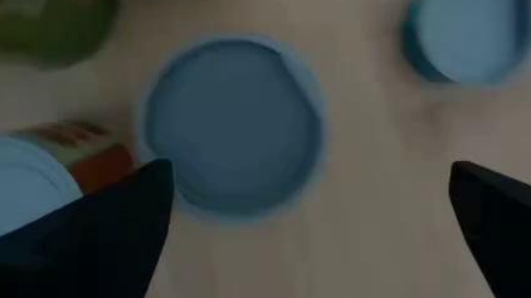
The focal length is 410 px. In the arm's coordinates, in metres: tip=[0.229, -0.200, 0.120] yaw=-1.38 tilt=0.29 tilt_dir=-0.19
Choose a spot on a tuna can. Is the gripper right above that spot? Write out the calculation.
Tuna can: pixel (468, 23)
Spot straight below the gripper: (299, 156)
Gap right in the image ≈ 0.100 m
Gap up in the image ≈ 0.057 m
Image right, in the arm's axes = (cos(yaw), sin(yaw)) = (cos(-1.38), sin(-1.38)) = (0.190, -0.982)
Image up, in the arm's axes = (-sin(yaw), cos(yaw)) = (0.982, 0.190)
Move = gap right * image right + gap up * image up = 0.100 * (0.190, -0.982) + 0.057 * (0.982, 0.190) = (0.075, -0.087) m
New position = tip + move = (0.229, -0.200) + (0.075, -0.087) = (0.304, -0.287) m
Distance to move = sqrt(0.075^2 + (-0.087)^2) = 0.115 m
Lined up (within 0.02 m)? 0.115 >= 0.02, so no
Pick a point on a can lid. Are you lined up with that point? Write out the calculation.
Can lid: pixel (235, 126)
Spot straight below the gripper: (299, 156)
Gap right in the image ≈ -0.022 m
Gap up in the image ≈ 0.010 m
Image right, in the arm's axes = (cos(yaw), sin(yaw)) = (cos(-1.38), sin(-1.38)) = (0.190, -0.982)
Image up, in the arm's axes = (-sin(yaw), cos(yaw)) = (0.982, 0.190)
Move = gap right * image right + gap up * image up = -0.022 * (0.190, -0.982) + 0.010 * (0.982, 0.190) = (0.006, 0.024) m
New position = tip + move = (0.229, -0.200) + (0.006, 0.024) = (0.235, -0.176) m
Distance to move = sqrt(0.006^2 + 0.024^2) = 0.025 m
Lined up (within 0.02 m)? 0.025 >= 0.02, so no
